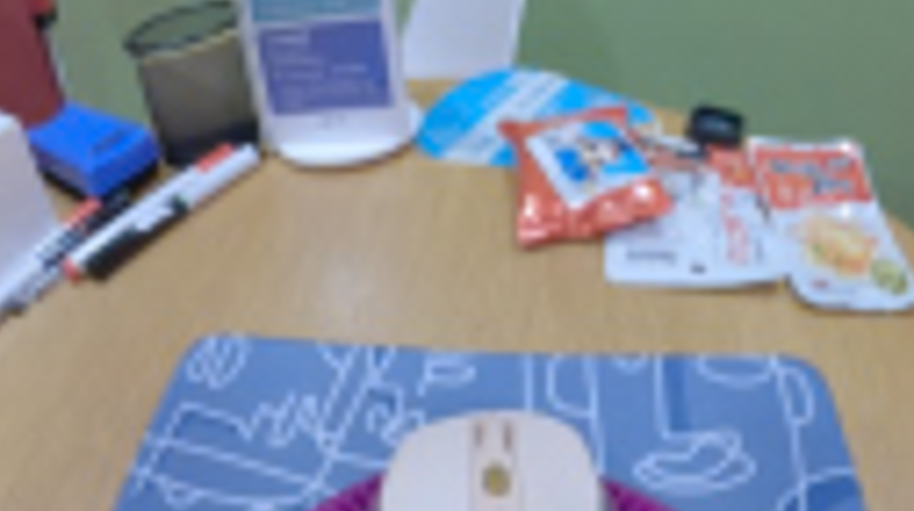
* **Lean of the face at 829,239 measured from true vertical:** 89 deg
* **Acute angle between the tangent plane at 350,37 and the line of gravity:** 4 deg
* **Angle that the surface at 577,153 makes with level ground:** 8 deg
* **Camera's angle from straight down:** 50 deg
